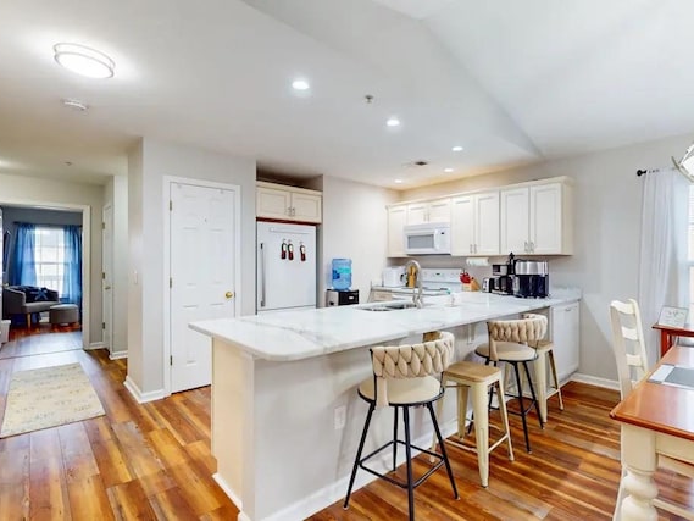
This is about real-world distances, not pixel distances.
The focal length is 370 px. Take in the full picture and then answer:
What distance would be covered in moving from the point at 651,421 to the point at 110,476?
2.75m

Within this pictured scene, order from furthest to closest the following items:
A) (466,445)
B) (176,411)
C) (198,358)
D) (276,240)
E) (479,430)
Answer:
(276,240) → (198,358) → (176,411) → (466,445) → (479,430)

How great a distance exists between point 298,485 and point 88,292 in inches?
205

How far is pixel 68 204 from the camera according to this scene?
5.50 meters

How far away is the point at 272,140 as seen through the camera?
3595 mm

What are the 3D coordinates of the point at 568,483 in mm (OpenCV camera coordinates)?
(1277, 1283, 2138)

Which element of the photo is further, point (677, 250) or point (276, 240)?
point (276, 240)

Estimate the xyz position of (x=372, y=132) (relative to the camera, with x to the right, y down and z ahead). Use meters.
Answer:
(0.23, -1.14, 3.34)

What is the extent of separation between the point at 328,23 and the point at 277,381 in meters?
1.88

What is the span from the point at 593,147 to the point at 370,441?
3.64 meters

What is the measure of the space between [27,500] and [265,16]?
9.25 ft

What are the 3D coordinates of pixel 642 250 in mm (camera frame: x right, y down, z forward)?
(2809, -94, 3527)

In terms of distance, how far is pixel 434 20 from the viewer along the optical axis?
2.56 metres

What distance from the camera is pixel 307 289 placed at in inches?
192

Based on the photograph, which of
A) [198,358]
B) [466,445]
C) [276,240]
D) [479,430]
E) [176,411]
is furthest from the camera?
[276,240]

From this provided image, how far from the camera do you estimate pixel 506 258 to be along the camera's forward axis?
178 inches

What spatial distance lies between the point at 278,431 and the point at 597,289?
365cm

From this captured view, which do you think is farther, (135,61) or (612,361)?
(612,361)

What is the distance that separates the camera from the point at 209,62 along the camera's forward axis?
220 cm

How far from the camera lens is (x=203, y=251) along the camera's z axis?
3840mm

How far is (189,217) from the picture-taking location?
376 centimetres

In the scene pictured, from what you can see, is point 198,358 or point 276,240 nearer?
point 198,358

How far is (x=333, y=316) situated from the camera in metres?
2.51
